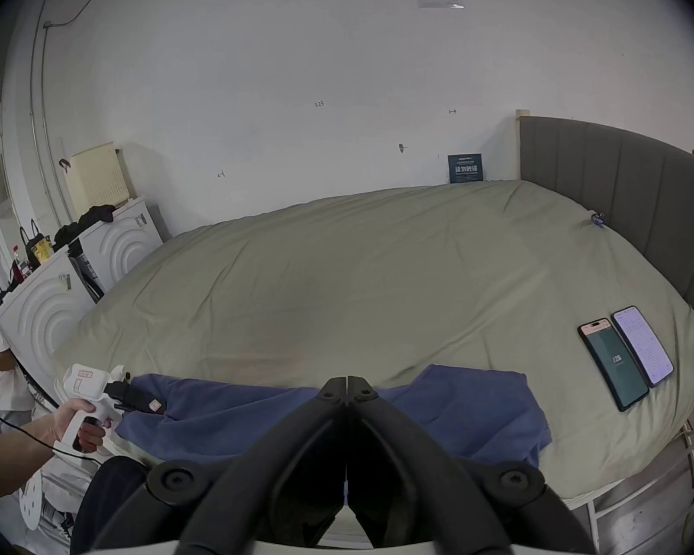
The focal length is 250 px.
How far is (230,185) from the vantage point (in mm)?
1224

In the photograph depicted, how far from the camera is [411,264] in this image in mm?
519

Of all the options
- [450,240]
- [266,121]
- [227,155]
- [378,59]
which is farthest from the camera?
[227,155]

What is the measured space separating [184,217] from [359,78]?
1341 millimetres

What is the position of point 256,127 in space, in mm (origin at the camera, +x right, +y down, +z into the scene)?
(-454, -754, 1038)

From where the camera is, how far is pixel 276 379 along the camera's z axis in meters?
0.346

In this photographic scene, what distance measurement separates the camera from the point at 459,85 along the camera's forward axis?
818 mm

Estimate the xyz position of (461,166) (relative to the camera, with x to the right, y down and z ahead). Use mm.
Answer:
(559, -540, 1041)

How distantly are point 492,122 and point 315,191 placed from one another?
0.962 meters

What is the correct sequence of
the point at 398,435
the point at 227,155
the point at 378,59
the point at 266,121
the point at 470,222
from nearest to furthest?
the point at 398,435
the point at 470,222
the point at 378,59
the point at 266,121
the point at 227,155

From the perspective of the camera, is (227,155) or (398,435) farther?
(227,155)

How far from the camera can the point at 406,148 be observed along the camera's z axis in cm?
103.6

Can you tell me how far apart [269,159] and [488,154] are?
43.42 inches

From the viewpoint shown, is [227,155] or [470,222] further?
[227,155]

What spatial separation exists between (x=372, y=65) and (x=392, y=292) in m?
1.045

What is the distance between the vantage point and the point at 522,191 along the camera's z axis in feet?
2.381

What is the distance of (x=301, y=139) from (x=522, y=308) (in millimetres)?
1144

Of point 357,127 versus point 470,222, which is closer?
point 470,222

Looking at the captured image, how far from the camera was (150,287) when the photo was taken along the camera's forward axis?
0.735m

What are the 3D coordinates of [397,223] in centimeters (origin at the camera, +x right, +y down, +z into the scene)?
(15.0, -16.0, 70.7)

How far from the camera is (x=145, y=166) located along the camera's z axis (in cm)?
117.3

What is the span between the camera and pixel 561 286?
34.8 centimetres

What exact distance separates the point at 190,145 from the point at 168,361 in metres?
1.278
